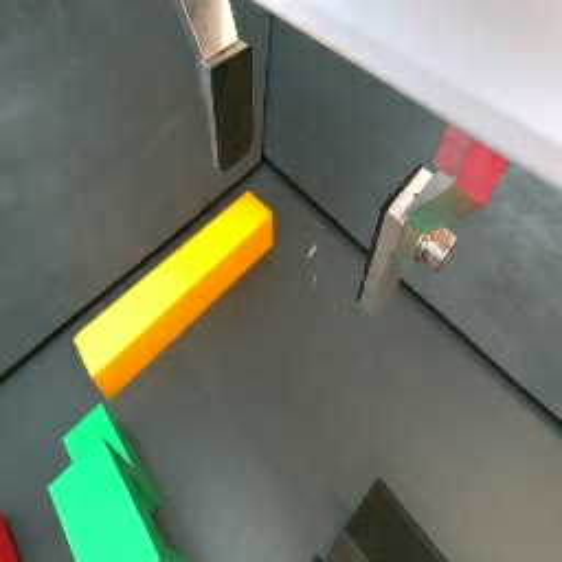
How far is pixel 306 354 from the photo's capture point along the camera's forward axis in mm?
321

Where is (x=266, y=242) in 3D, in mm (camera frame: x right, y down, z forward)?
(-8, -33, 369)

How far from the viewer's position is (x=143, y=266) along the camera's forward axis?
1.209 ft

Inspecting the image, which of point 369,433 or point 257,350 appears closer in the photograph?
point 369,433

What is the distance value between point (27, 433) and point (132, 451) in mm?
95

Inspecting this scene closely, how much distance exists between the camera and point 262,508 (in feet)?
0.859

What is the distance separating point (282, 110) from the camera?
1.386 ft

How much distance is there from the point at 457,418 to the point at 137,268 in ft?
1.076

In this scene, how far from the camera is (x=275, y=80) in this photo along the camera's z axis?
1.371ft

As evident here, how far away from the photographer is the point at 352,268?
1.202 ft

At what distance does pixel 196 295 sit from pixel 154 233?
0.087 metres

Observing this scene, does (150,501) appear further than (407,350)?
No

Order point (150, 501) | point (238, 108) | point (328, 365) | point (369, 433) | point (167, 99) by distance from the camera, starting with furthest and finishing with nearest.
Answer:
point (167, 99) > point (328, 365) > point (369, 433) > point (150, 501) > point (238, 108)

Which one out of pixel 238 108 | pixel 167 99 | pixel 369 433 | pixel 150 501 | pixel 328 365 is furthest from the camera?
pixel 167 99

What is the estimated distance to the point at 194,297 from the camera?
32.2cm

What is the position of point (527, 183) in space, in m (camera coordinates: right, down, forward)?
(0.207, -0.061, 0.277)

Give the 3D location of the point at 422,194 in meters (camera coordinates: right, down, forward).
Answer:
(0.046, -0.021, 0.107)

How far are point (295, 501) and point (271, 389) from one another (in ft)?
0.236

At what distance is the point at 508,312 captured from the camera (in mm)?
300

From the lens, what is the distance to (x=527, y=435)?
0.940ft

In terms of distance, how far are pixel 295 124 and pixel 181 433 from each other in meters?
0.289

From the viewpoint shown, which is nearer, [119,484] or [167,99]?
[119,484]

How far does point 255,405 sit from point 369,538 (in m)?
0.116
